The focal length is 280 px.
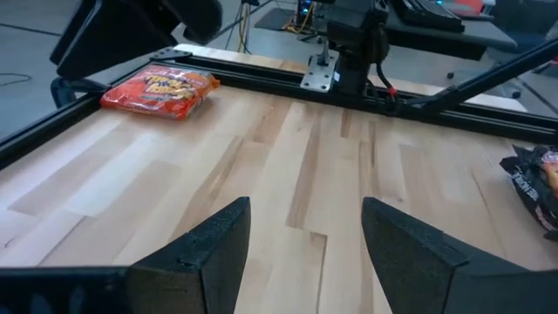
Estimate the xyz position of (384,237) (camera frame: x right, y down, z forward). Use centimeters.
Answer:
(3.2, 2.4, 8.7)

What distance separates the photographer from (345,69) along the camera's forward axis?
470mm

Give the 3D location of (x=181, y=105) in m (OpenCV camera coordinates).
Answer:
(-0.142, -0.078, 0.403)

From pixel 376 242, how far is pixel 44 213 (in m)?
0.316

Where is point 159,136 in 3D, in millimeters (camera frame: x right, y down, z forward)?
(-164, -31, 382)

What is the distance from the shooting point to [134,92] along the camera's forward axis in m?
0.416

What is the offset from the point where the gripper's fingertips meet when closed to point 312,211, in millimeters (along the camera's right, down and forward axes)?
(23, 36, 192)

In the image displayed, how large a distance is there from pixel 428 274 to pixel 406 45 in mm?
867

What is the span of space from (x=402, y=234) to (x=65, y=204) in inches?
12.72

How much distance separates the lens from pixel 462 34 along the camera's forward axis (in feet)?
2.473

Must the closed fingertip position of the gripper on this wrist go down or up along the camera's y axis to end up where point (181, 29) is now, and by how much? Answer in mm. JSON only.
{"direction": "up", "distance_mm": 109}

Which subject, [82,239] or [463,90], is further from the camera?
[463,90]

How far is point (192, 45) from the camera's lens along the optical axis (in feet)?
2.123

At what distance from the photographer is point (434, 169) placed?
0.377 m

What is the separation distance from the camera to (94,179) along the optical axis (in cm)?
31.0

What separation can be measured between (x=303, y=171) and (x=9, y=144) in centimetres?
33.9

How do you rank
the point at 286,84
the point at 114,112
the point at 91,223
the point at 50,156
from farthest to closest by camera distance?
the point at 286,84 > the point at 114,112 > the point at 50,156 > the point at 91,223

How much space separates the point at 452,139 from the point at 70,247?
50.6 cm

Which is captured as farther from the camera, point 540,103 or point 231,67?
point 540,103

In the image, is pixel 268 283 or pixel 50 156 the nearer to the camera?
pixel 268 283

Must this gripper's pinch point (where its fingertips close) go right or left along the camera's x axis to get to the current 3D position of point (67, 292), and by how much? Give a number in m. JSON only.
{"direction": "left", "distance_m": 0.038}

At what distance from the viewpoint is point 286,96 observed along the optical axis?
50.6cm

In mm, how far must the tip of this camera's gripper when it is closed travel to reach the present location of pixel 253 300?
151

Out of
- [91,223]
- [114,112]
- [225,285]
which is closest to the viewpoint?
[225,285]

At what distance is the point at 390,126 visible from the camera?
0.457 meters

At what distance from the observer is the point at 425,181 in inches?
14.01

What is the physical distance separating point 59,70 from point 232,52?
49.2cm
